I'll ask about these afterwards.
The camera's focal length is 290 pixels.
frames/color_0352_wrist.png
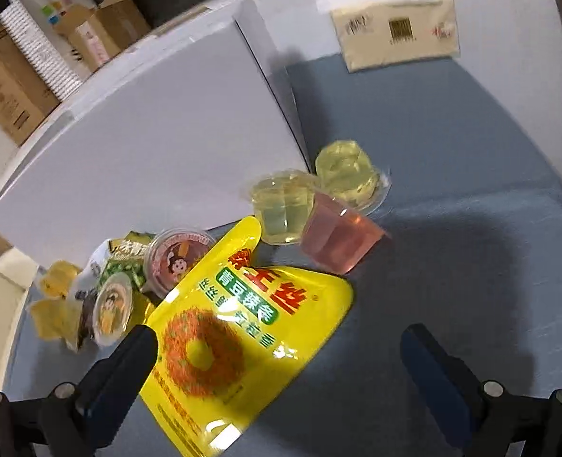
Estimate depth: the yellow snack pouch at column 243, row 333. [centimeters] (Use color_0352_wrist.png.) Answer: 13.1
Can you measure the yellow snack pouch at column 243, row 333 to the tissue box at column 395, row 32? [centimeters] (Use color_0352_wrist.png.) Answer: 30.0
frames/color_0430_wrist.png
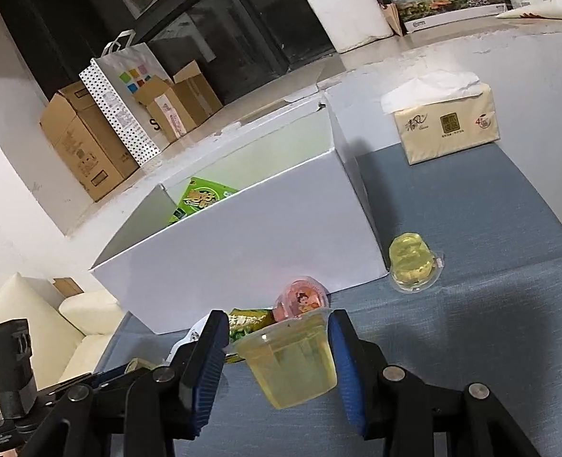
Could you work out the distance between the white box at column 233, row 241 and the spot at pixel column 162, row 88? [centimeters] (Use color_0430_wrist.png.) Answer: 75.0
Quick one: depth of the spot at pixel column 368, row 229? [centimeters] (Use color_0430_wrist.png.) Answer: 20.7
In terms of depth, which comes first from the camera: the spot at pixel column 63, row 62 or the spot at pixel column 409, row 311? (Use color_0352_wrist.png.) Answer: spot at pixel column 409, row 311
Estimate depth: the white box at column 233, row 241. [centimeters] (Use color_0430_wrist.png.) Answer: 22.4
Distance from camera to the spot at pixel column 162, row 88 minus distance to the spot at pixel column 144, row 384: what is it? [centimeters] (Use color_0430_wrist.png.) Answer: 68.5
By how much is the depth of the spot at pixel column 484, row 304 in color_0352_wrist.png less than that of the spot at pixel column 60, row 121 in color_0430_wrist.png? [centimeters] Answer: 61.0
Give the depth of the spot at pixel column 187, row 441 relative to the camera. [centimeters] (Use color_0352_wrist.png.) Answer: 11.3
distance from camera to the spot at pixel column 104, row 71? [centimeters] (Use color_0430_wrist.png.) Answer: 68.5
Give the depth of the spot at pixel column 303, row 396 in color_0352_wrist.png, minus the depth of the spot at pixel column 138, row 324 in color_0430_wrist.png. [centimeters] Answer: -25.4
